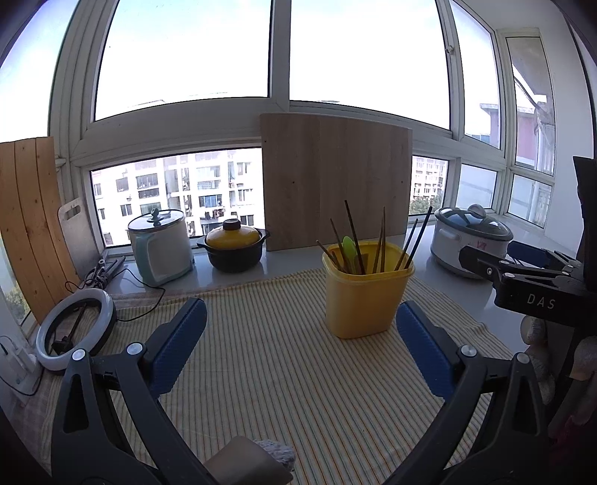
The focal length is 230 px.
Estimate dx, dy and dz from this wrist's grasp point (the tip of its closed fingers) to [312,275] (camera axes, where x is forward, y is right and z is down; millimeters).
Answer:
(438, 35, 64)

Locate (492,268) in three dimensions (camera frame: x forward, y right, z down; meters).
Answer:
(0.127, 0.146, 0.025)

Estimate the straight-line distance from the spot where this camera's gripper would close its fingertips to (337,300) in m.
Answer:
0.231

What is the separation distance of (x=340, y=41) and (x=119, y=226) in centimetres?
104.1

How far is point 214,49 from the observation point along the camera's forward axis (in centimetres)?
49.2

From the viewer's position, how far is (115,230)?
62.0 centimetres

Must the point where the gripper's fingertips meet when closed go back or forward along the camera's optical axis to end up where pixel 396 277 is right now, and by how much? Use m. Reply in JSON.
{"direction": "forward", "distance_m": 0.186}

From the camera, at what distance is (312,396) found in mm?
268

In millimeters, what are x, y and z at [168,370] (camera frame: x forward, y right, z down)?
(65, -49, 51)

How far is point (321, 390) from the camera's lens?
0.277 meters

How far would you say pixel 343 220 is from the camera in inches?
29.60

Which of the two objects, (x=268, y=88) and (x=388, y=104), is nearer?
(x=268, y=88)

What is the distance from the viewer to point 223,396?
256 mm

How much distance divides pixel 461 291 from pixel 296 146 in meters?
0.610

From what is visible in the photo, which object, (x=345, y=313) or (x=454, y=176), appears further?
(x=454, y=176)

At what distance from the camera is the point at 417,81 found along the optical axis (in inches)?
30.19

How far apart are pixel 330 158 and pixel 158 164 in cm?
54.5

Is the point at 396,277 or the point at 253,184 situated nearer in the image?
the point at 396,277

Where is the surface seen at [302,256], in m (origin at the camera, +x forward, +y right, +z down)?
(0.678, 0.010, 0.061)

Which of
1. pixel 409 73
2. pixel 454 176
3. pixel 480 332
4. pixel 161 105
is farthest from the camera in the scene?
pixel 454 176

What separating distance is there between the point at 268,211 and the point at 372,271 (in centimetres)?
36.9

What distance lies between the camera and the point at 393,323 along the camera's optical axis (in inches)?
15.77

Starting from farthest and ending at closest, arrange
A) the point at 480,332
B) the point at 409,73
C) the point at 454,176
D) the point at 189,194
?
the point at 454,176, the point at 409,73, the point at 189,194, the point at 480,332

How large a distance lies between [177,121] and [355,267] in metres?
0.598

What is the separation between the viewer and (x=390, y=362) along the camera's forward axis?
1.029 feet

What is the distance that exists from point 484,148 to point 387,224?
0.911m

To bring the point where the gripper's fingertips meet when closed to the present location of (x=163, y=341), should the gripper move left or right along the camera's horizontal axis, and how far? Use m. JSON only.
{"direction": "left", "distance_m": 0.052}
